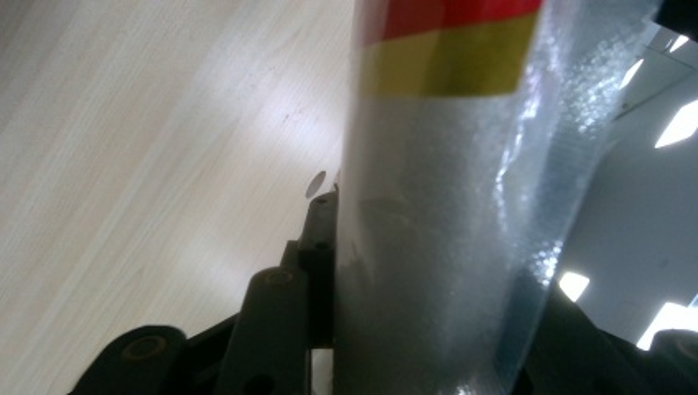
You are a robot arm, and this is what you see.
Comparing the spot at column 89, row 48 with the spot at column 672, row 246, the nearer to the camera is the spot at column 89, row 48.
The camera is separated from the spot at column 224, row 38 by 21.9 cm.
The distance from the camera to the spot at column 172, row 40 comes out to 19.7 cm.
The spot at column 144, row 195 and the spot at column 672, row 246 sit about 238.1 cm from each other.
The real-world distance between the spot at column 89, row 48 and the spot at column 313, row 53 is approximately 15.7 cm.
Measured from the camera, the farther of the spot at column 144, row 195 and the spot at column 313, row 53 is the spot at column 313, row 53.
